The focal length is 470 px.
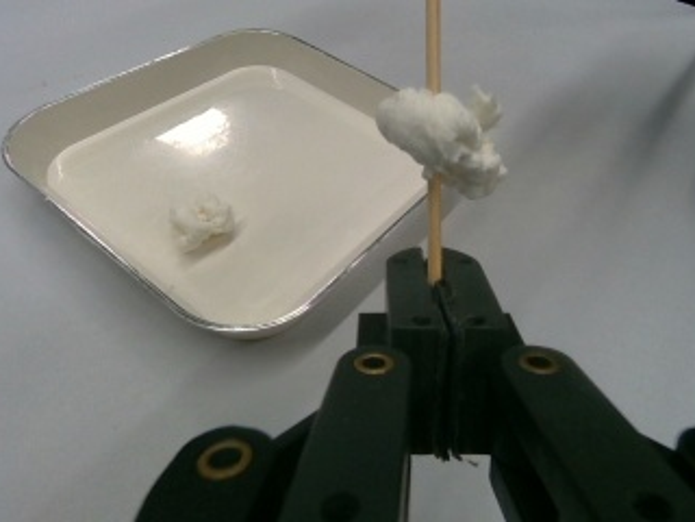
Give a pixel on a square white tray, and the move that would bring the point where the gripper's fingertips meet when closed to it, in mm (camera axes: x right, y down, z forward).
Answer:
[83, 101], offset (-133, -77, 101)

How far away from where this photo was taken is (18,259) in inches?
7.06

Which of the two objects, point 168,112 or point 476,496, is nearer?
point 476,496

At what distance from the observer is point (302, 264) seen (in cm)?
18.5

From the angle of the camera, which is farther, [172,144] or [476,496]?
[172,144]

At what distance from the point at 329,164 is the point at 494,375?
0.165 metres

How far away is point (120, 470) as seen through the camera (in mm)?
137

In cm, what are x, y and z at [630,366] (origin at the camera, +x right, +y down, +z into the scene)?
(10.5, 3.9, 16.6)

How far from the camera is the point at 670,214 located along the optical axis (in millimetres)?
218

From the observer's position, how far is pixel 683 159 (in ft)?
0.807

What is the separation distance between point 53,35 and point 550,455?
0.326 m

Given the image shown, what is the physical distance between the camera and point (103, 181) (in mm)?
204

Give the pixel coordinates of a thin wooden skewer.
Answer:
(435, 42)

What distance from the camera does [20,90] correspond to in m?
0.242

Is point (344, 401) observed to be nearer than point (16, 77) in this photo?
Yes

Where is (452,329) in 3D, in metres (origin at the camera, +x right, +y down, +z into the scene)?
(0.018, 0.011, 0.078)

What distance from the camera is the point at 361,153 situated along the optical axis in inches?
8.97

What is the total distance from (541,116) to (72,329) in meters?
0.250

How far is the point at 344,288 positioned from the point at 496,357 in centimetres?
11.0
